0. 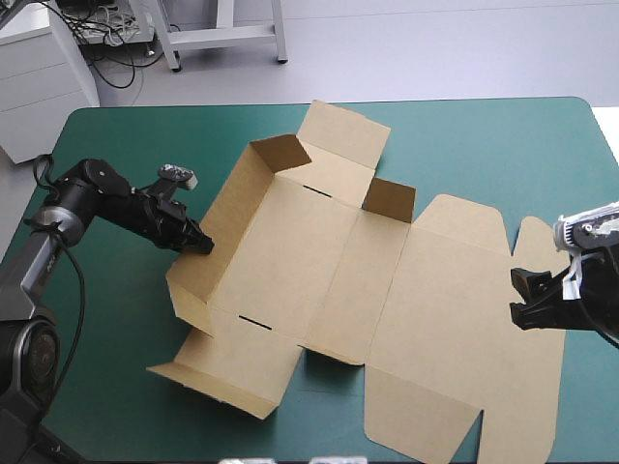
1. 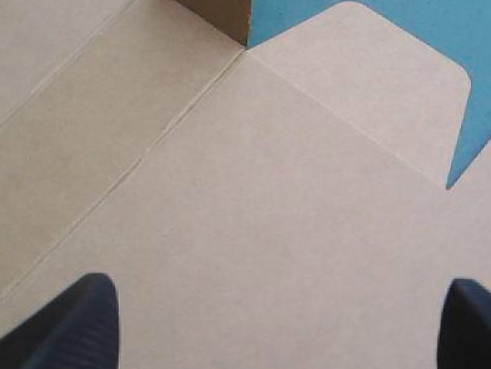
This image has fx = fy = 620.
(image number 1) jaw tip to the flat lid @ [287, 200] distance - 0.311 m
